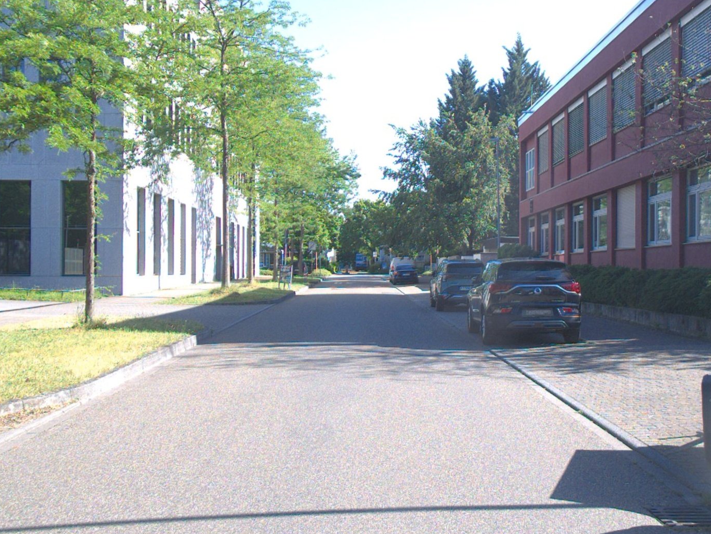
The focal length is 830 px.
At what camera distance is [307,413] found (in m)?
8.56

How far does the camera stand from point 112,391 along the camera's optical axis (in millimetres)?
10519

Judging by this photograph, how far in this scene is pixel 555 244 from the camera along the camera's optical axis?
1446 inches

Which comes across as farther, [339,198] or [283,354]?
[339,198]

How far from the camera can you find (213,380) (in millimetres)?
11165

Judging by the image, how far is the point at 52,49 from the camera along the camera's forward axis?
1469 cm

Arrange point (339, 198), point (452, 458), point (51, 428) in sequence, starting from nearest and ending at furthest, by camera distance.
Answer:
point (452, 458) → point (51, 428) → point (339, 198)

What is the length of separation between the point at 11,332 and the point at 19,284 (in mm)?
19670

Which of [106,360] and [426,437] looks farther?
[106,360]

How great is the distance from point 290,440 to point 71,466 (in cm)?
181

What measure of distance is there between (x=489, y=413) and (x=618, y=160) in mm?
19613

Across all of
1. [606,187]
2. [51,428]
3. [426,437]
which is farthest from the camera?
[606,187]

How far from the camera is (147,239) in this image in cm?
3894

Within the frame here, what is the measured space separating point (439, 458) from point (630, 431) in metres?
2.23

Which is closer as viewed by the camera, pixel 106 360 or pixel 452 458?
pixel 452 458

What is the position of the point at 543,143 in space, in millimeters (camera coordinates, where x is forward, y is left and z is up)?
(38703, -8776, 5489)

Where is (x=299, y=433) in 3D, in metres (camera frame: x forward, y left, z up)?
(7.62, 0.50, -1.44)

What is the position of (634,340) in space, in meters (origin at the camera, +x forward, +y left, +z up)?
(15.95, -5.39, -1.34)

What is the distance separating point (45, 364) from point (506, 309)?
812 cm

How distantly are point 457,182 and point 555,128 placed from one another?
2264 cm

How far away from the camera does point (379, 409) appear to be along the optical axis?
872cm

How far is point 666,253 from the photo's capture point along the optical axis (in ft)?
75.6

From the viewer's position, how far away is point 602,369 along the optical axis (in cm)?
1203
